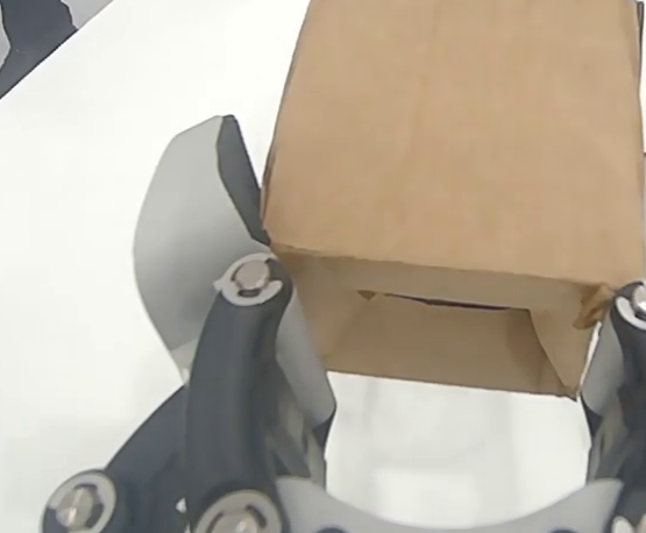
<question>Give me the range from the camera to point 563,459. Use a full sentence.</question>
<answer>From the lens, point 563,459 is about 30.1 cm away.</answer>
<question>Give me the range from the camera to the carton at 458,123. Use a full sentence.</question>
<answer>From the lens, the carton at 458,123 is about 10.5 cm away.</answer>
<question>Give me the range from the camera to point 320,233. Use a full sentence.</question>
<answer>From the lens, point 320,233 is about 10.1 cm away.</answer>
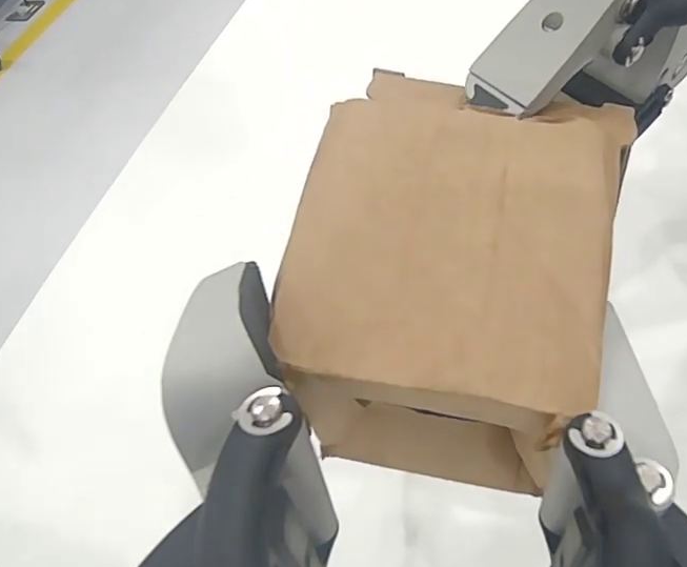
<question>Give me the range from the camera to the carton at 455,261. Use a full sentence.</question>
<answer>From the lens, the carton at 455,261 is about 10.8 cm away.</answer>
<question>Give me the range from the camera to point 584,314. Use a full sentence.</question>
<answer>From the lens, point 584,314 is about 9.8 cm away.</answer>
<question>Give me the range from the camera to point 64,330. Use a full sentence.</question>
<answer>From the lens, point 64,330 is about 39.7 cm away.</answer>
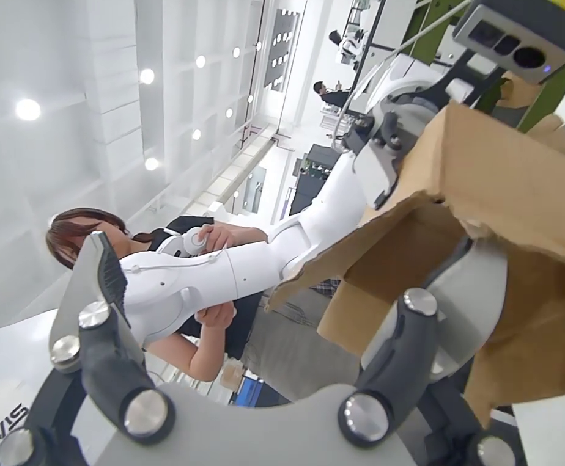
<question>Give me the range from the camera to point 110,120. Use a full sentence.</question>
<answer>From the lens, point 110,120 is about 377.8 cm away.</answer>
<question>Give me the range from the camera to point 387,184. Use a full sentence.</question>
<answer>From the lens, point 387,184 is about 15.6 cm away.</answer>
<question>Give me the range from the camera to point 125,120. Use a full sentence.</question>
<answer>From the lens, point 125,120 is about 397.9 cm away.</answer>
